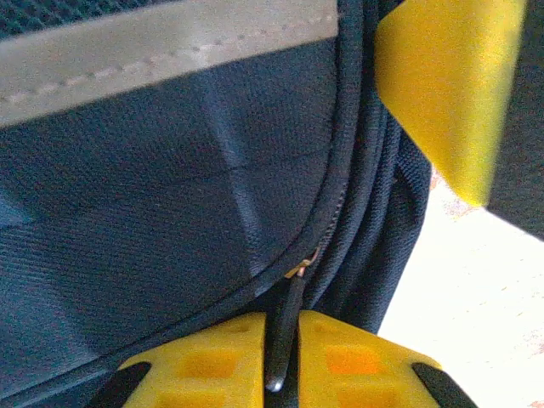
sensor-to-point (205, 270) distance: 7.9 cm
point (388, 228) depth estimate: 9.6 cm
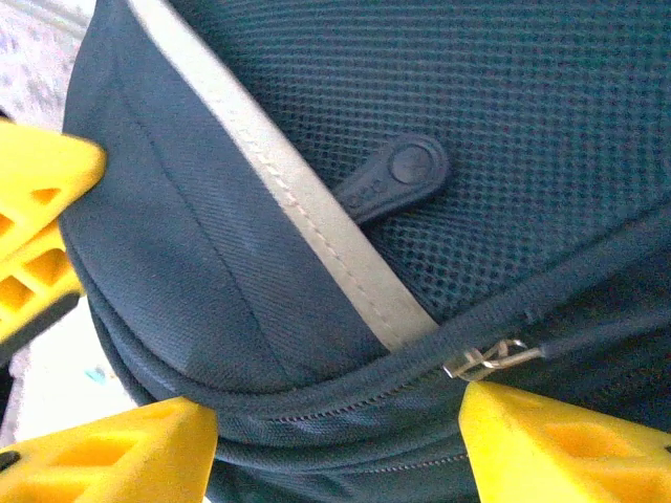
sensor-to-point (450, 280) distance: 7.4 cm
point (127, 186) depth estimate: 10.5 cm
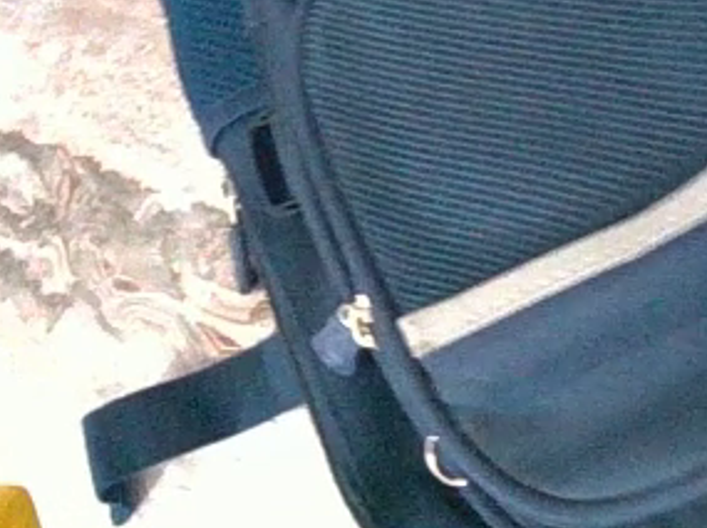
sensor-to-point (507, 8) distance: 21.1 cm
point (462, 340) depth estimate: 20.3 cm
